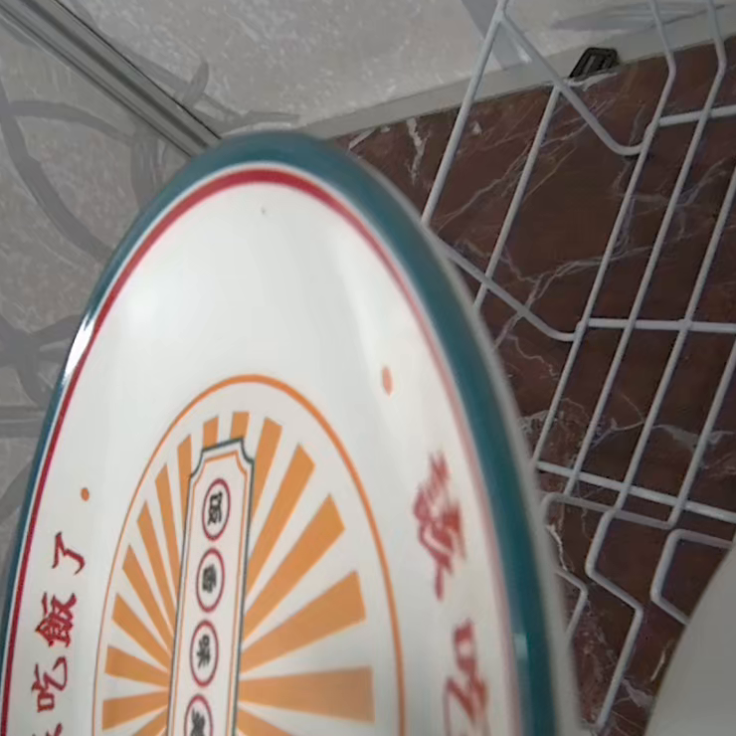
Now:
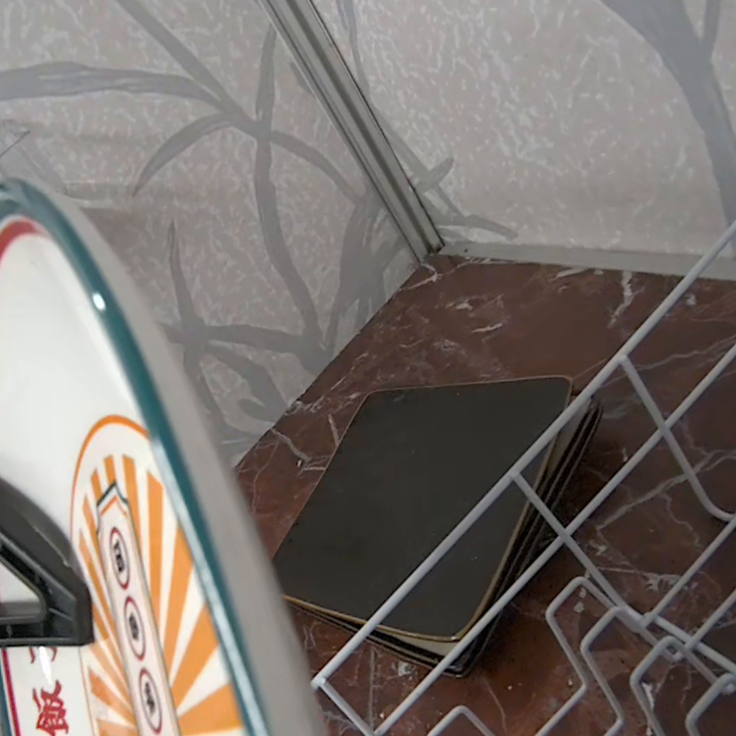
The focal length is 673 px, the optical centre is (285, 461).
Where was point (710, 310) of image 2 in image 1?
[496, 133]
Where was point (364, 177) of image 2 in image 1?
[127, 114]
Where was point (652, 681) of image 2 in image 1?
[553, 521]
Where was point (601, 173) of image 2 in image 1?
[352, 28]
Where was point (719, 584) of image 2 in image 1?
[582, 404]
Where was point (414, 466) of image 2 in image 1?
hidden
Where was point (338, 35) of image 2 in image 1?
out of view
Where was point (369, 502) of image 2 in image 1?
hidden
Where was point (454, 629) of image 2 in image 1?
hidden
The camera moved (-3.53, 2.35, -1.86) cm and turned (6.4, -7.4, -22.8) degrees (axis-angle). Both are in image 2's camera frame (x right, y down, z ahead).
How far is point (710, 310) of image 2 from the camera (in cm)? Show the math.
Same point in image 1: (496, 133)
Lens distortion: small, but non-square pixels can throw off triangulation
Depth by eye ≈ 48.7 cm
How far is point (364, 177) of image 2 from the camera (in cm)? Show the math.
Same point in image 1: (127, 114)
Lens distortion: small, but non-square pixels can throw off triangulation
Depth by eye ≈ 81.0 cm
